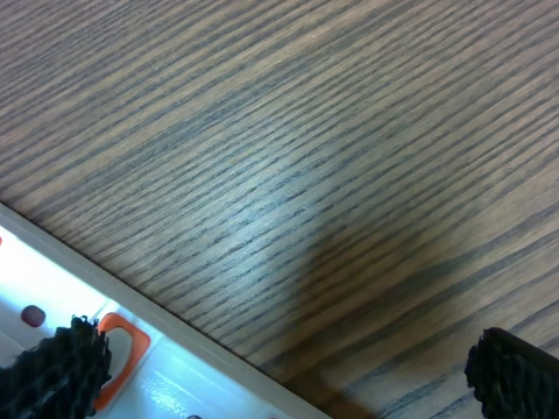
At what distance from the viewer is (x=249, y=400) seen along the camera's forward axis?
102 mm

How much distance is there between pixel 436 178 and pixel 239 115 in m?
0.069

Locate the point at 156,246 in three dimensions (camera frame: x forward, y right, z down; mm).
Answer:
(128, -41, 12)

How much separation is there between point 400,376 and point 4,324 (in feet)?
0.374

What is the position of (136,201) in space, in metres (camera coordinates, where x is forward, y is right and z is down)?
(0.131, -0.048, -0.003)

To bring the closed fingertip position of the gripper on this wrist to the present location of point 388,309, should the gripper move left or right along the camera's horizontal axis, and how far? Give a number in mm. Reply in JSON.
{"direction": "right", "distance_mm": 31}

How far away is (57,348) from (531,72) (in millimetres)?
157

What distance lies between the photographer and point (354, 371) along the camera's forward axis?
118 mm

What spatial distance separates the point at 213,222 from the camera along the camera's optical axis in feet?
0.418

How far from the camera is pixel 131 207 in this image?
0.130m

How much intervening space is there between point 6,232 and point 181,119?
0.206 ft

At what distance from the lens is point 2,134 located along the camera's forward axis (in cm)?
13.8

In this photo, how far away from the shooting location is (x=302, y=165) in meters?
0.126

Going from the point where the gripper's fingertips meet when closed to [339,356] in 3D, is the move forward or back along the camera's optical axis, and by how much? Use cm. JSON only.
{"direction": "forward", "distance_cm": 2.4}

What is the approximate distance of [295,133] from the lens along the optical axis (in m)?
0.128

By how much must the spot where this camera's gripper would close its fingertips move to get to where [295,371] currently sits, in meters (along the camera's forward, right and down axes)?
(0.025, 0.001, 0.017)

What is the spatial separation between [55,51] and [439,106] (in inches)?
5.41

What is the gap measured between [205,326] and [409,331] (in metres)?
0.065

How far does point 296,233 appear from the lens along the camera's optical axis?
12.4cm

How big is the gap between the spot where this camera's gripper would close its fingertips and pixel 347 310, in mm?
31

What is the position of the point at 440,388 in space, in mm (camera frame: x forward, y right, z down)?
(115, 50, 56)

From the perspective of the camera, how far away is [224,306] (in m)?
0.124
